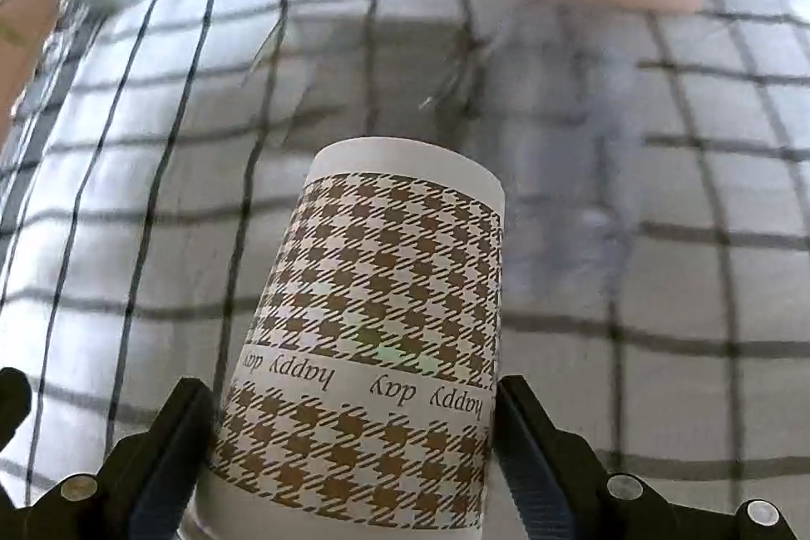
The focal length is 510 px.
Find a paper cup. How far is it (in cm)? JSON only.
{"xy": [340, 490], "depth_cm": 8.5}
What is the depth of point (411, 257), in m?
0.106
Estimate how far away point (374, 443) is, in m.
0.089
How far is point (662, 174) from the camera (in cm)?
21.2
